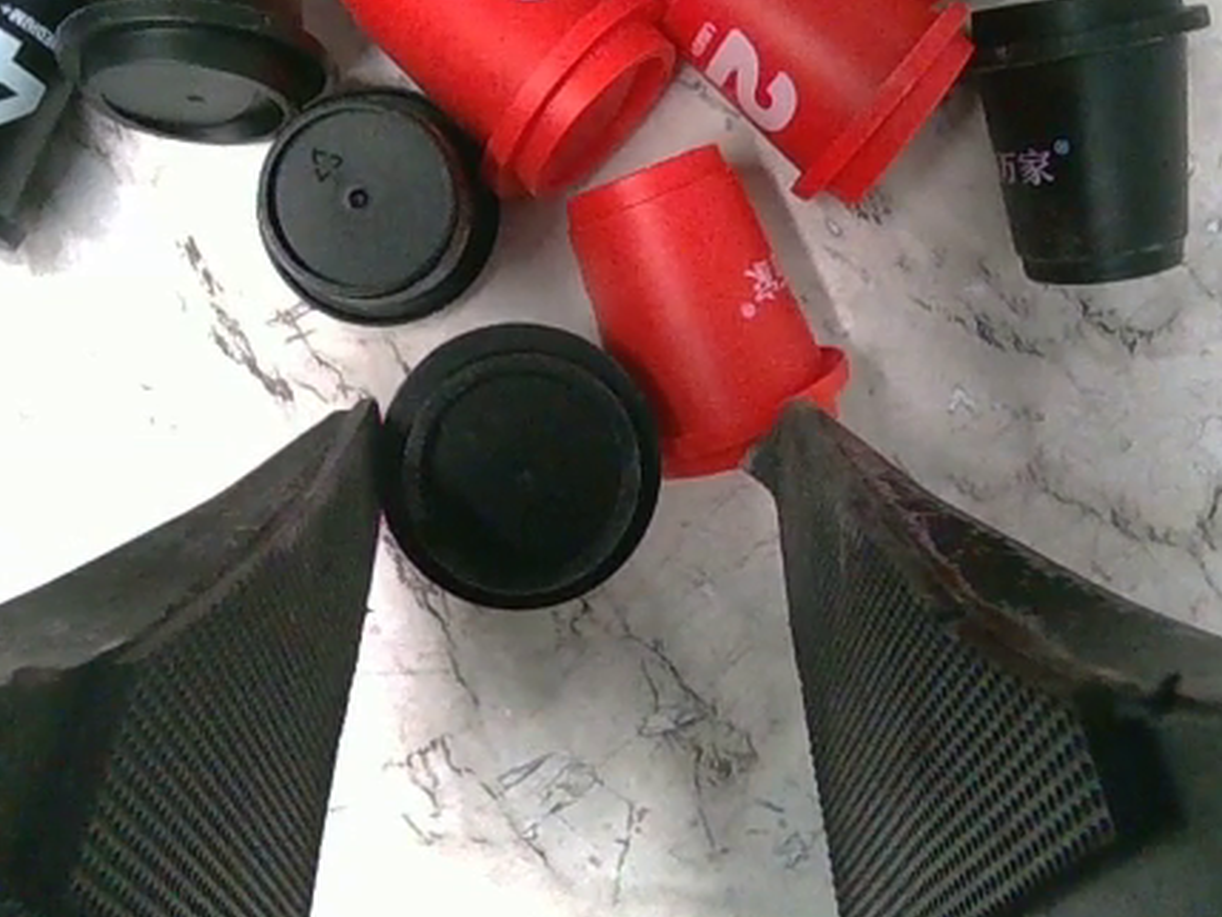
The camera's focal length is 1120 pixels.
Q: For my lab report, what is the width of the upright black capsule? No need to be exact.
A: ~3 centimetres
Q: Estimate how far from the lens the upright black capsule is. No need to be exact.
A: ~14 centimetres
